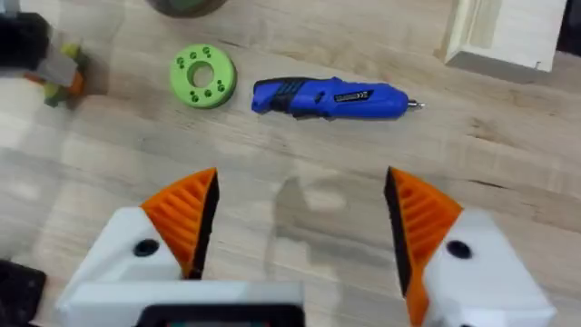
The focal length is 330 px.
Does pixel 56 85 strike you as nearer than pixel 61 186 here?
Yes

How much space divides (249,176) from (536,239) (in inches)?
15.51

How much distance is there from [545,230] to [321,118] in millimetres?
333

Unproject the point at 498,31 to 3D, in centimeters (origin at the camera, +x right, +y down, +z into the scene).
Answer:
(25.5, -15.8, 41.4)

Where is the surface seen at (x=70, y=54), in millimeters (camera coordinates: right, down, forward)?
(-309, -143, 458)

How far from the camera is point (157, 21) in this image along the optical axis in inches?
19.02

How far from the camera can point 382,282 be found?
0.45 meters

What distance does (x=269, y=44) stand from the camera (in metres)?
0.47

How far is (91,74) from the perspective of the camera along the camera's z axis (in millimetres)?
481

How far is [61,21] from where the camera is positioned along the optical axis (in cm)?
48.8

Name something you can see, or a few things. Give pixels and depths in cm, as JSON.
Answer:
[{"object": "screwdriver", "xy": [331, 98], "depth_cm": 42.3}, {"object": "green disc", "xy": [204, 76], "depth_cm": 47.2}]

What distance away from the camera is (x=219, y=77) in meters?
0.45

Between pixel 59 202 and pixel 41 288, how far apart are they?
0.12m

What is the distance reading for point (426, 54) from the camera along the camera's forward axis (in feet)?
1.53

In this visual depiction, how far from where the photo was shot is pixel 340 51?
1.544 ft

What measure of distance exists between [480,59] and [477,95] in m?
0.05
